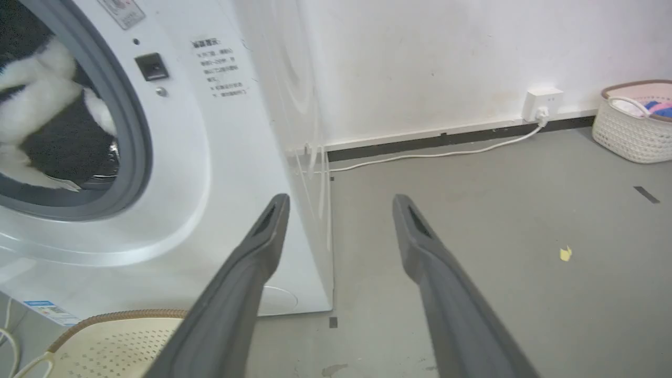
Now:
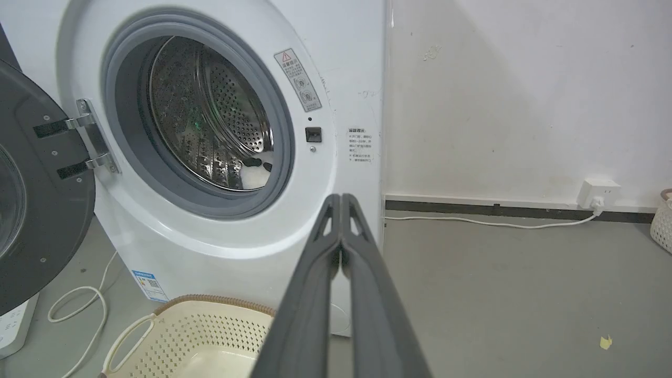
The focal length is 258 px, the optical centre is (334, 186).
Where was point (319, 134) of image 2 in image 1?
[161, 65]
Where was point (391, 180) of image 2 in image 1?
[329, 128]
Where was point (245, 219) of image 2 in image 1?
[123, 211]
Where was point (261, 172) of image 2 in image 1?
hidden
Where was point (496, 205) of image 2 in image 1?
[443, 134]
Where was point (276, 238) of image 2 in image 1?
[171, 227]
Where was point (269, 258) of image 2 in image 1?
[171, 254]
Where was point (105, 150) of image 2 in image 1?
out of view
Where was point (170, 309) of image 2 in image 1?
[71, 340]
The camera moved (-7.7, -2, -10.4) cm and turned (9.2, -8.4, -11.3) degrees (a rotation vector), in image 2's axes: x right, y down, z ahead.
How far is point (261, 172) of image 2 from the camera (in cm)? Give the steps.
In image 1: hidden, so can't triangulate
Depth ≈ 60.0 cm
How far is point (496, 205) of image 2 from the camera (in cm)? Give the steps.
In image 1: (443, 134)
Lens distortion: small
Without the rotation = (443, 134) rotated by (-9.2, 8.4, 11.3) degrees = (494, 201)
Parallax in y = 201 − 205 = -4 px, too small to triangulate
Depth ≈ 89.1 cm
